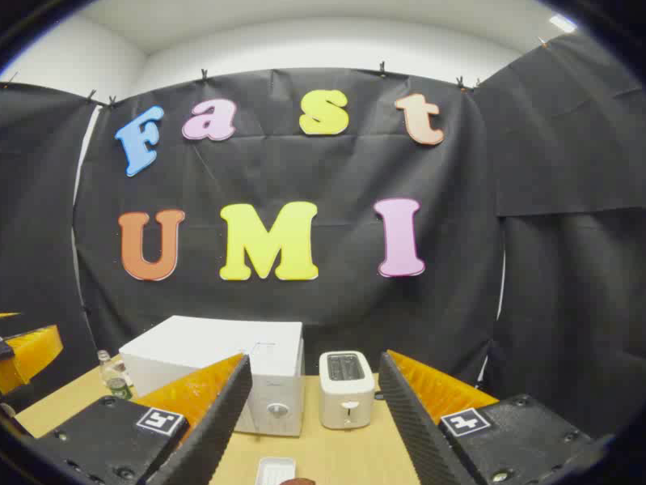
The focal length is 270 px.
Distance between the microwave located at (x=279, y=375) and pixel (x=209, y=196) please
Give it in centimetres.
77.4 cm
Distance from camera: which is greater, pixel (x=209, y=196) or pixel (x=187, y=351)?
Pixel (x=209, y=196)
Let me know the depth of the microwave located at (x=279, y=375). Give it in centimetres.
41.7 cm
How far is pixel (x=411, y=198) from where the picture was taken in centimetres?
91.0 cm
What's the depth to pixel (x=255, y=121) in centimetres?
92.8 cm
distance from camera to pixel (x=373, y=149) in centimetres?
93.3 cm
